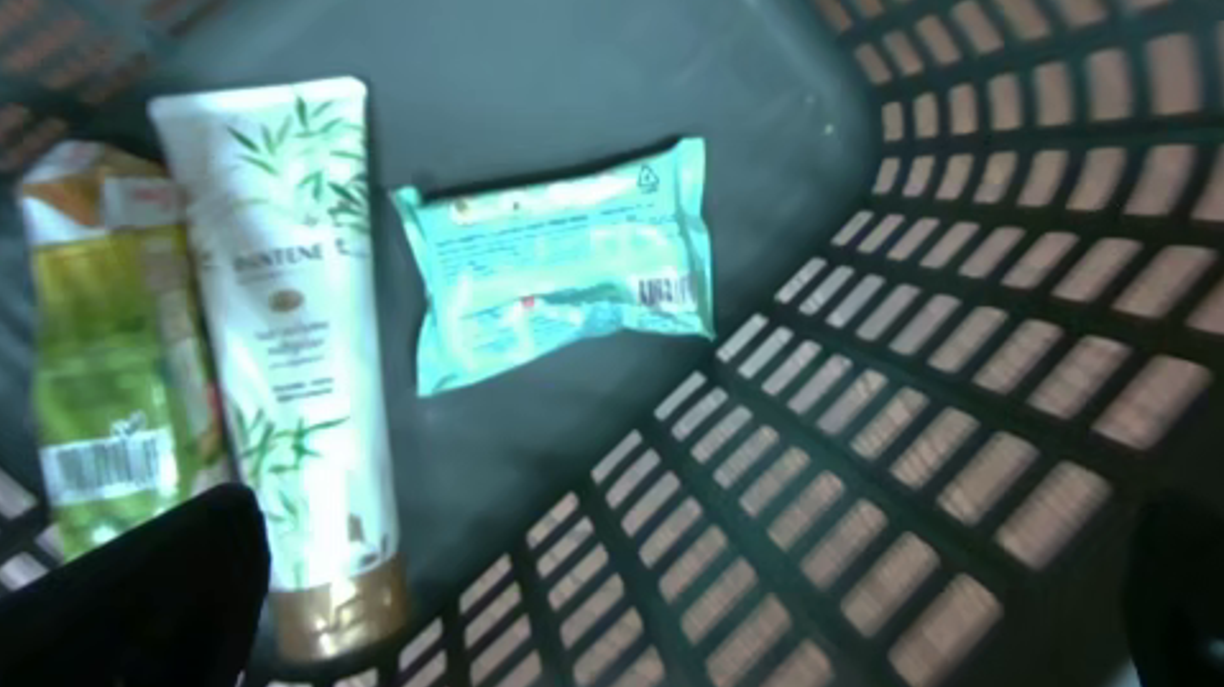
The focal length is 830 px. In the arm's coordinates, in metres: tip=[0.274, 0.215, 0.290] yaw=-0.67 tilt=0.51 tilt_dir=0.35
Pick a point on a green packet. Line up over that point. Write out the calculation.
Green packet: pixel (560, 261)
Spot straight below the gripper: (502, 303)
Gap right in the image ~ 0.023 m
Gap up in the image ~ 0.017 m
Image right, in the arm's axes = (cos(yaw), sin(yaw)) = (cos(-0.67), sin(-0.67)) = (0.784, -0.621)
Image up, in the arm's axes = (-sin(yaw), cos(yaw)) = (0.621, 0.784)
Move = gap right * image right + gap up * image up = 0.023 * (0.784, -0.621) + 0.017 * (0.621, 0.784) = (0.029, -0.001) m
Target = tip + move = (0.274, 0.215) + (0.029, -0.001) = (0.303, 0.214) m
Length of the move = sqrt(0.029**2 + (-0.001)**2) = 0.029 m
Lined up before moving (within 0.02 m)? 0.029 >= 0.02, so no
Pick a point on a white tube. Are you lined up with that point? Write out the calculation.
White tube: pixel (264, 144)
Spot straight below the gripper: (502, 303)
Gap right in the image ~ -0.088 m
Gap up in the image ~ 0.061 m
Image right, in the arm's axes = (cos(yaw), sin(yaw)) = (cos(-0.67), sin(-0.67)) = (0.784, -0.621)
Image up, in the arm's axes = (-sin(yaw), cos(yaw)) = (0.621, 0.784)
Move = gap right * image right + gap up * image up = -0.088 * (0.784, -0.621) + 0.061 * (0.621, 0.784) = (-0.031, 0.102) m
Target = tip + move = (0.274, 0.215) + (-0.031, 0.102) = (0.243, 0.317) m
Length of the move = sqrt((-0.031)**2 + 0.102**2) = 0.107 m
Lined up (within 0.02 m)? 0.107 >= 0.02, so no
